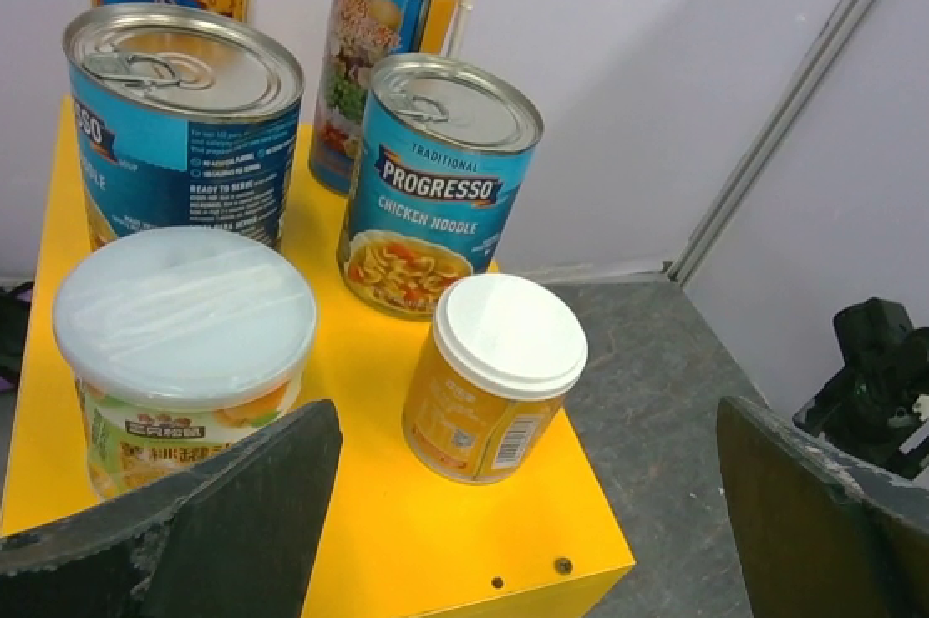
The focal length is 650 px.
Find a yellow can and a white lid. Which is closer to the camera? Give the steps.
Yellow can: pixel (503, 354), depth ≈ 25.6 cm
White lid: pixel (184, 319), depth ≈ 20.0 cm
Depths: 20.0 < 25.6
Closer to the camera: white lid
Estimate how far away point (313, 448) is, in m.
0.133
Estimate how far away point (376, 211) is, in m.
0.315
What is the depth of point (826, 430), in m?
0.738
